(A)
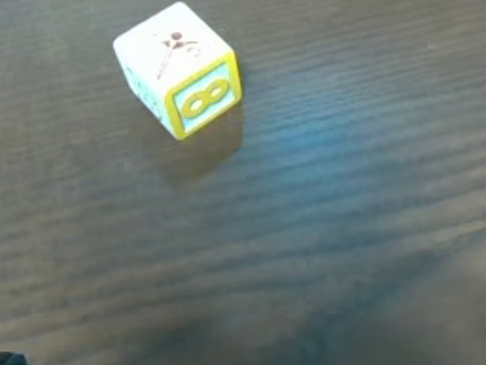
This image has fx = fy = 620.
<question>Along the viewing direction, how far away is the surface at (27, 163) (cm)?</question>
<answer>Close to 23.2 cm.</answer>
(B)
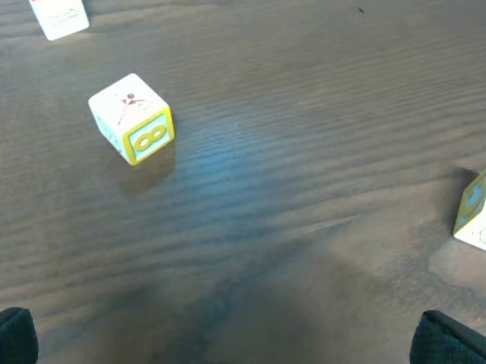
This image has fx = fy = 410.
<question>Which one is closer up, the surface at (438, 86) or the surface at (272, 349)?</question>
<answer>It's the surface at (272, 349).</answer>
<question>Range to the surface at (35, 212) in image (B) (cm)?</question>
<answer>I'd estimate 20.6 cm.</answer>
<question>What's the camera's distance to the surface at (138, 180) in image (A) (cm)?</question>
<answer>That's 22.3 cm.</answer>
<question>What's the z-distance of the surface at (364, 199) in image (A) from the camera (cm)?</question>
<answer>Its depth is about 20.9 cm.</answer>
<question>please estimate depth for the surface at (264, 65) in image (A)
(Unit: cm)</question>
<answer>It's 24.3 cm away.</answer>
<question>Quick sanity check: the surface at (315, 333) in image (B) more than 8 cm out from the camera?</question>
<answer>Yes.</answer>
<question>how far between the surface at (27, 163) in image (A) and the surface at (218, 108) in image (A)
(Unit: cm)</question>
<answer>Estimated: 7.2 cm.</answer>
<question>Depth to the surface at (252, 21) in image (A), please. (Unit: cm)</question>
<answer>I'd say 25.4 cm.</answer>
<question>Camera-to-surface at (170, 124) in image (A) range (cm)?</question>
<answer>Roughly 21.8 cm.</answer>
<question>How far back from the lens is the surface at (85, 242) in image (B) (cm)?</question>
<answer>Estimated at 19.9 cm.</answer>
